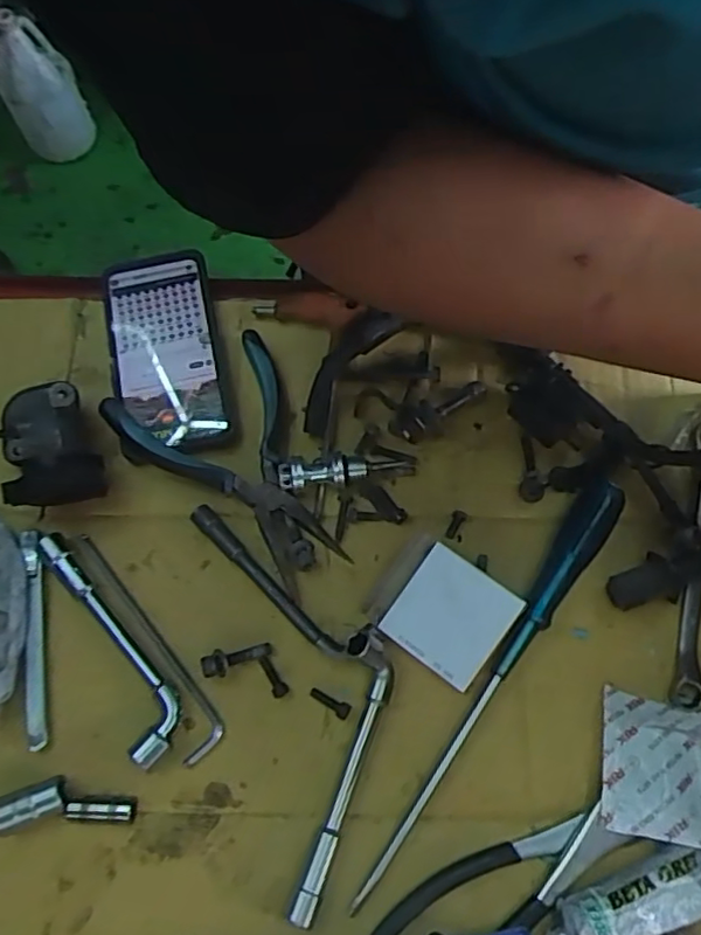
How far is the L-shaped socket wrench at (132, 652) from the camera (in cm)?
43.3
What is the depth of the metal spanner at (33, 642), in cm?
43.7
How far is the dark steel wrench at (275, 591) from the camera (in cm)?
44.9
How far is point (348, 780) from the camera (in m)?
0.380
